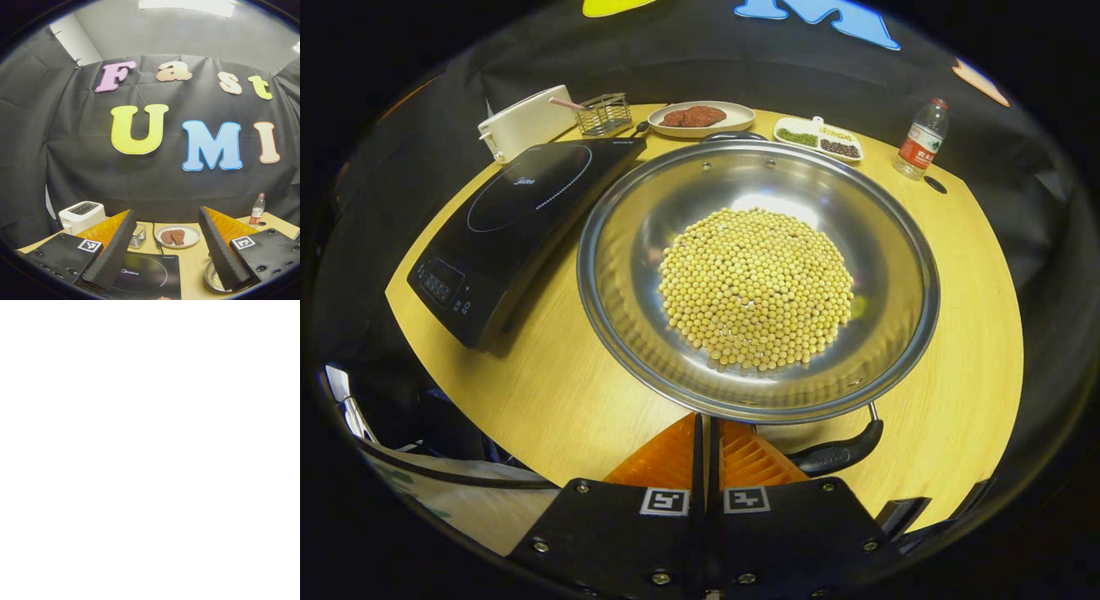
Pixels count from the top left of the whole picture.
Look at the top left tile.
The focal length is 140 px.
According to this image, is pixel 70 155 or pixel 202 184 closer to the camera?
pixel 202 184

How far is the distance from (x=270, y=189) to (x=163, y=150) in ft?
2.641

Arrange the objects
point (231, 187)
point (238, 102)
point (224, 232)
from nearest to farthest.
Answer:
point (224, 232)
point (231, 187)
point (238, 102)

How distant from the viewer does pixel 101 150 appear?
0.764 metres

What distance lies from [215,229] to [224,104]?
0.900 metres

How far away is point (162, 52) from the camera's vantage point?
195.0 centimetres

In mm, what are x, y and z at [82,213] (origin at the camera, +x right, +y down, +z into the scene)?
(-288, 293, 445)

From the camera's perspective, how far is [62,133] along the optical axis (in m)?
0.789

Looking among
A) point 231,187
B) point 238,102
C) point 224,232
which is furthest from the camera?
point 238,102

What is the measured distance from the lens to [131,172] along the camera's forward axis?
0.737 meters

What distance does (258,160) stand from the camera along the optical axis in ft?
2.108

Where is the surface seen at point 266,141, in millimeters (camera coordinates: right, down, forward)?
(785, -72, 645)

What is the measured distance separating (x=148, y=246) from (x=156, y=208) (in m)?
0.288

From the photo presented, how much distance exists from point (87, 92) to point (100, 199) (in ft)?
2.883

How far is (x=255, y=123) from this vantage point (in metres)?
0.685

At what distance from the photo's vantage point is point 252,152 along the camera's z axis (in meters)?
0.658

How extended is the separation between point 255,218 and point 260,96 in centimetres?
101.7

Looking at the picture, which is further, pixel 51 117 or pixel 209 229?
pixel 51 117

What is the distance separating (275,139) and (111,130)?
1.142 metres

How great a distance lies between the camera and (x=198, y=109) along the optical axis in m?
0.756

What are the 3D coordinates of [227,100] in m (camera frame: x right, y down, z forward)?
(0.522, -0.389, 0.745)

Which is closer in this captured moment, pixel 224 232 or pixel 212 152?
pixel 224 232

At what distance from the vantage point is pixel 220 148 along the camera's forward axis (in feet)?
2.281
